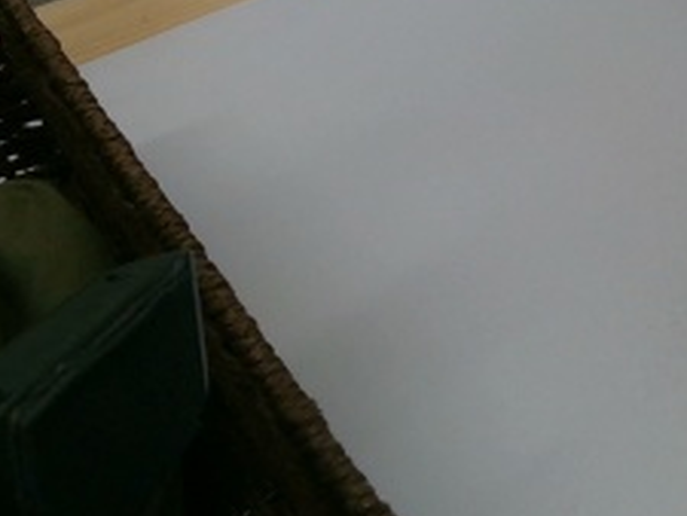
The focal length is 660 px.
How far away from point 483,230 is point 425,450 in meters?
0.103

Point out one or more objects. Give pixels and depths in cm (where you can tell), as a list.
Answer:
- wicker basket [233,374]
- white tabletop sheet [557,248]: 28.3 cm

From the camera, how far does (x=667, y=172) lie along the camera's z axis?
306mm

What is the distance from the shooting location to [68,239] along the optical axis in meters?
0.219

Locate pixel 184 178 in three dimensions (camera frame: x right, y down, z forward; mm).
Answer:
(-72, -37, 317)

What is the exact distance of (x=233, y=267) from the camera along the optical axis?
286 mm

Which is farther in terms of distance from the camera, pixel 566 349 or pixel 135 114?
pixel 135 114

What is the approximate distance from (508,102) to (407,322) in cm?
14.4

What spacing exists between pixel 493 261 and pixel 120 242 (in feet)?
0.486

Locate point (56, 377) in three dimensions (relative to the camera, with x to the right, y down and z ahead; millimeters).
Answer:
(-26, 11, 66)

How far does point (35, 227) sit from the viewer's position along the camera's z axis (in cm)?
21.9

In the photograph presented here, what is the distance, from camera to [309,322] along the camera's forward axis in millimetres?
269

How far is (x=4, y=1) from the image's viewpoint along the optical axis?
0.661 feet

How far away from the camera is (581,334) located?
0.257 m

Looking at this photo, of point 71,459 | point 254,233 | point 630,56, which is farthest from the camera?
point 630,56

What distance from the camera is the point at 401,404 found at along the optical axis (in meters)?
0.245

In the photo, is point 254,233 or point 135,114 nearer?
point 254,233
